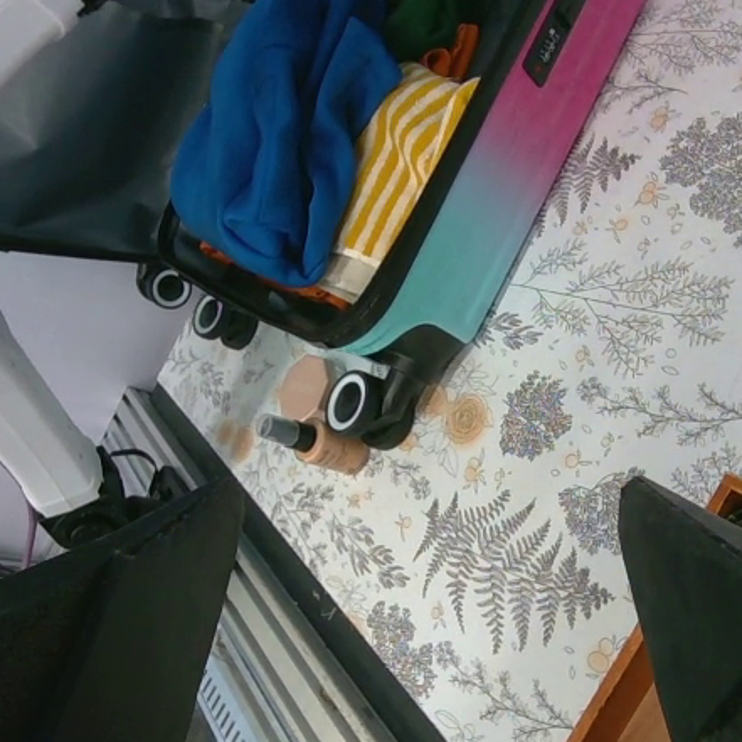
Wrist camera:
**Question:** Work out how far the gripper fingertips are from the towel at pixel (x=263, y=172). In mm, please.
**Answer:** 390 millimetres.

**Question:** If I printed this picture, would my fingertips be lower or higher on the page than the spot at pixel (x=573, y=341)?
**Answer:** Lower.

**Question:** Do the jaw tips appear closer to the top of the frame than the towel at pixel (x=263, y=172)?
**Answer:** No.

